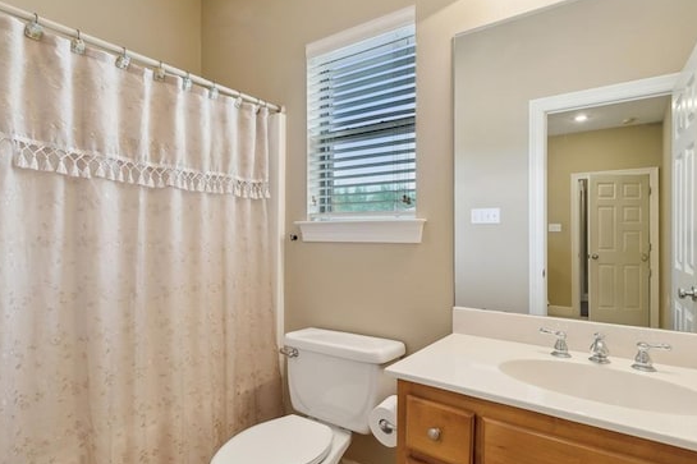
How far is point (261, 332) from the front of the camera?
6.42 feet

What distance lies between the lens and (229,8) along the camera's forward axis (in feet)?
7.49

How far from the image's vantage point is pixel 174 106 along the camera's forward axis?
5.18ft

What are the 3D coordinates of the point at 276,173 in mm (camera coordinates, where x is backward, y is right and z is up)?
(-2013, -361, 294)

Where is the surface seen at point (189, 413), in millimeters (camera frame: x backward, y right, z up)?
(-1622, -652, -745)

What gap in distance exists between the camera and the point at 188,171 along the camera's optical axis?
5.35ft

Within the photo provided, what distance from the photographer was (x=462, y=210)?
154 centimetres

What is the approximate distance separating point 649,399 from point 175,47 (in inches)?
104

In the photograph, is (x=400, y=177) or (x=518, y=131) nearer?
(x=518, y=131)

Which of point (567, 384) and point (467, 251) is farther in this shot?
point (467, 251)

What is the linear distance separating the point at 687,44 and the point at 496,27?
56 cm

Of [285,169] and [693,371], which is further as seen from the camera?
[285,169]

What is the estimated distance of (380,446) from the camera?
68.7 inches

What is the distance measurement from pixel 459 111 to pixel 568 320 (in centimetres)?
83

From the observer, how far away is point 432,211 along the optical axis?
5.29 feet

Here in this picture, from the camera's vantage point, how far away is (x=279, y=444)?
55.3 inches

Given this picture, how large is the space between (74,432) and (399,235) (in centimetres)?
134

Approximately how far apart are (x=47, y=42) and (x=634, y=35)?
180 cm

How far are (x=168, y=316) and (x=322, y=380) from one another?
671 millimetres

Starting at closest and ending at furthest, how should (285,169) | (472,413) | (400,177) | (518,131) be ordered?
1. (472,413)
2. (518,131)
3. (400,177)
4. (285,169)

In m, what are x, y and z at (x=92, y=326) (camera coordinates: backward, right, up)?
(-1.33, -0.87, -0.32)

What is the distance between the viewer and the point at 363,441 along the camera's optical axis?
1.80 m

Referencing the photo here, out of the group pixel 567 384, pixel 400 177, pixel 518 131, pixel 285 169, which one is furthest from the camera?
pixel 285 169
